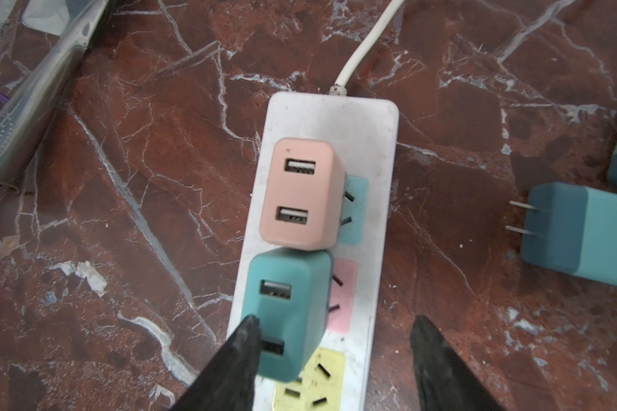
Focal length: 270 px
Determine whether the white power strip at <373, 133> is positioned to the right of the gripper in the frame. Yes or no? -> Yes
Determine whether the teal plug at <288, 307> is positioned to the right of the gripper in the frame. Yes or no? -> No
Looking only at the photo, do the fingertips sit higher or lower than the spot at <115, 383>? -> The fingertips are higher in the photo.
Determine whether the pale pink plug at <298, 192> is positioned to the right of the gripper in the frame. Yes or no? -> No
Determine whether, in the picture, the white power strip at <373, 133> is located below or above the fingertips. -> In the picture, the white power strip at <373, 133> is above the fingertips.
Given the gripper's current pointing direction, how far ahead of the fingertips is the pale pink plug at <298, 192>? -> 2.7 cm or so.
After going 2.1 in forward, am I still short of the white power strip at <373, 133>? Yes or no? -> Yes
